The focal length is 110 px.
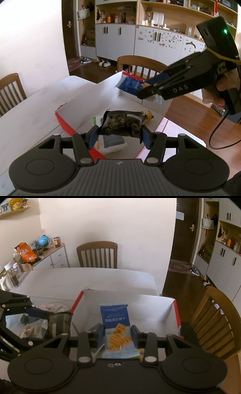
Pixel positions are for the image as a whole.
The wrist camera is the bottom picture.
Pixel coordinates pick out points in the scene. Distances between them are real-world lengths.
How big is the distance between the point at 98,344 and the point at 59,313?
4.04 inches

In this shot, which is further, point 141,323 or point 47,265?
point 47,265

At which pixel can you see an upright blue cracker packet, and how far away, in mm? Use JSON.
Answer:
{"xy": [115, 323], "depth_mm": 150}

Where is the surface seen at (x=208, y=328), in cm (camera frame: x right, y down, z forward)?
(58.4, 17.8, 53.4)

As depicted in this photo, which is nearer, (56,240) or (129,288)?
(129,288)

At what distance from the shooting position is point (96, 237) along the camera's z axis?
43.26 inches

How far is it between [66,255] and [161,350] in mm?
1496

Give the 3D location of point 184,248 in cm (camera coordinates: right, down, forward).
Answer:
(170.8, -135.8, 228.8)

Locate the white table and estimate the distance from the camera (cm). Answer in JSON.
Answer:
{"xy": [84, 280], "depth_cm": 57.4}

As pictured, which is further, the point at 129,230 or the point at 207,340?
the point at 129,230

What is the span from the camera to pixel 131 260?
124.4 cm

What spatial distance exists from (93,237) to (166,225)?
2.666ft

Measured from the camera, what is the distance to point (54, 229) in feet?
3.413

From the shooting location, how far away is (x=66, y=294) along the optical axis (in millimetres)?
495

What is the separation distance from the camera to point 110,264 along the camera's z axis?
4.149 ft

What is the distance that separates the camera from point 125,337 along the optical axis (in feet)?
0.450

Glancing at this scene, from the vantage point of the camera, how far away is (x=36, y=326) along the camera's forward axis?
1.156 ft

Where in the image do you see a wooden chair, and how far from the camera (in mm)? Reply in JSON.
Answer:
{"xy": [97, 254], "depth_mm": 1222}

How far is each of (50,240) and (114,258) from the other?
0.900 metres

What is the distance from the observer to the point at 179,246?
89.58 inches
